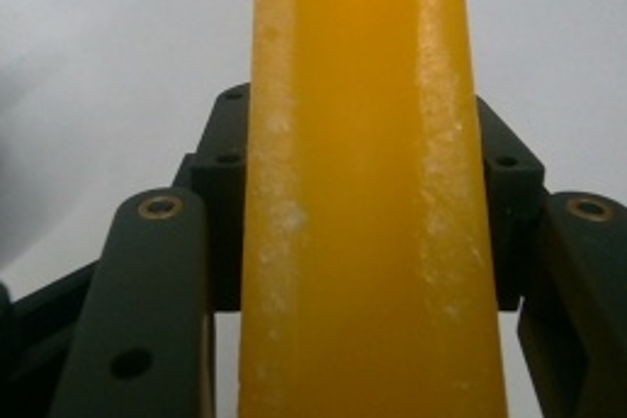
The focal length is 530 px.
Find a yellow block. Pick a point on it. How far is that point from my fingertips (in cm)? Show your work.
Where the fingertips would meet: pixel (334, 115), depth ~ 10.8 cm
Yellow block: pixel (370, 351), depth ~ 6.7 cm
Forward = object depth - fingertip depth = 6.7 - 10.8 = -4.1 cm
Right of the fingertips ~ 0.3 cm
Down from the fingertips ~ 3.2 cm
Total distance = sqrt(forward**2 + right**2 + down**2) = sqrt((-4.1)**2 + 0.3**2 + 3.2**2) = 5.2 cm
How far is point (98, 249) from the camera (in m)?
0.21
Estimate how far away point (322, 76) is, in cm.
7.6
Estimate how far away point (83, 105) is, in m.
0.22
